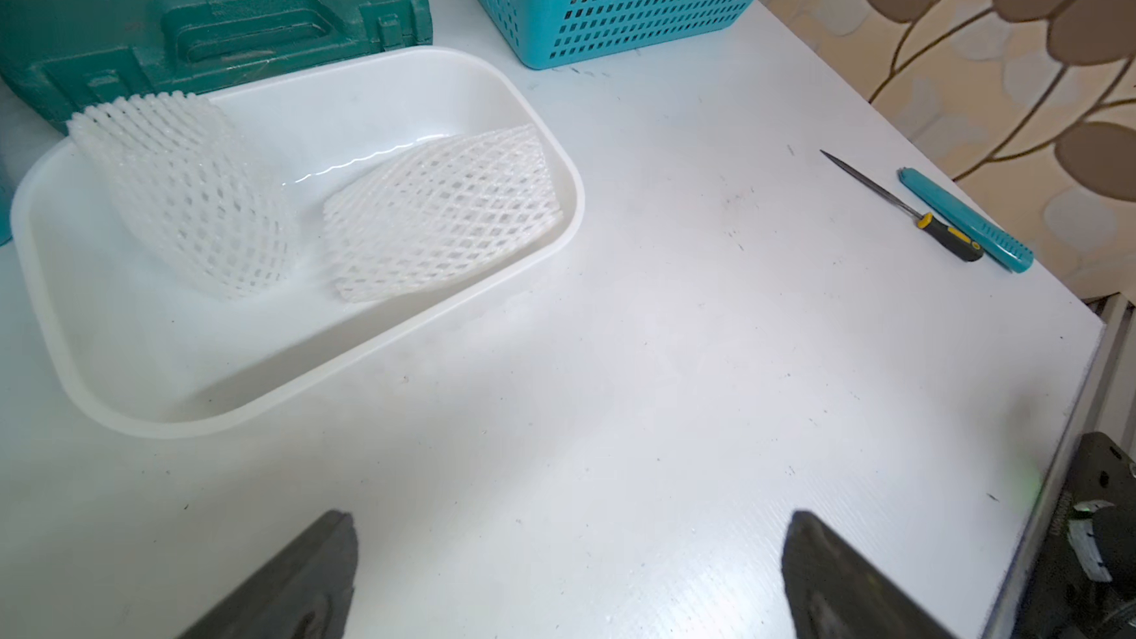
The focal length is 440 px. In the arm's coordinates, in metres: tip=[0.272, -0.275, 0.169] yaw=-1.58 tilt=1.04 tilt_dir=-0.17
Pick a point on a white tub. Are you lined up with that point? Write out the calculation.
White tub: at (573, 201)
Going straight down, the gripper lands at: (492, 555)
Gap right in the image ≈ 0.025 m
Gap up in the image ≈ 0.167 m
Image right, in the arm's axes = (cos(yaw), sin(yaw)) = (cos(-1.58), sin(-1.58)) = (-0.009, -1.000)
Image up, in the arm's axes = (-sin(yaw), cos(yaw)) = (1.000, -0.009)
Move = gap right * image right + gap up * image up = 0.025 * (-0.009, -1.000) + 0.167 * (1.000, -0.009) = (0.167, -0.027) m
New position = tip + move = (0.272, -0.275) + (0.167, -0.027) = (0.439, -0.302) m
Length of the move = sqrt(0.167^2 + (-0.027)^2) = 0.169 m
Lined up (within 0.02 m)? 0.169 >= 0.02, so no
